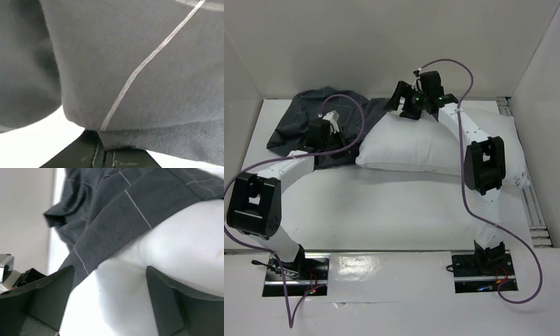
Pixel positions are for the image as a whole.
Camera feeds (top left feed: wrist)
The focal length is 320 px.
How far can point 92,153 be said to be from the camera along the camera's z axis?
0.308 feet

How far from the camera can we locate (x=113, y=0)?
0.150 metres

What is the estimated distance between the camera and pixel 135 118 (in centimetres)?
12.6

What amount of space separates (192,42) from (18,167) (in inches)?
5.62

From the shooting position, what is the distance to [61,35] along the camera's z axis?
144 millimetres

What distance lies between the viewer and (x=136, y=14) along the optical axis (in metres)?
0.149

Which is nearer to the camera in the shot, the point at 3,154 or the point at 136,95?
the point at 136,95

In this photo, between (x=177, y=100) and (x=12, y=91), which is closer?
(x=177, y=100)

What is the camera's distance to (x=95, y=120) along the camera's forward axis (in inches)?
4.93

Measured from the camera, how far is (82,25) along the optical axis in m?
0.144

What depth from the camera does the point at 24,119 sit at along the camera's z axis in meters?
0.177

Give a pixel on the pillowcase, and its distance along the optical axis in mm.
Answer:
(187, 8), 155 mm

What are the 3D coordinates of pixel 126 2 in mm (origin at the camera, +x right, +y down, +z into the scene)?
(7, -39, 151)

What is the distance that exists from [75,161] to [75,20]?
76 millimetres

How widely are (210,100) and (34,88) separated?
0.307 feet

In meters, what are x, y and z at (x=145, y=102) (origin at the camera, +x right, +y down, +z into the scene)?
(0.013, 0.007, 0.128)
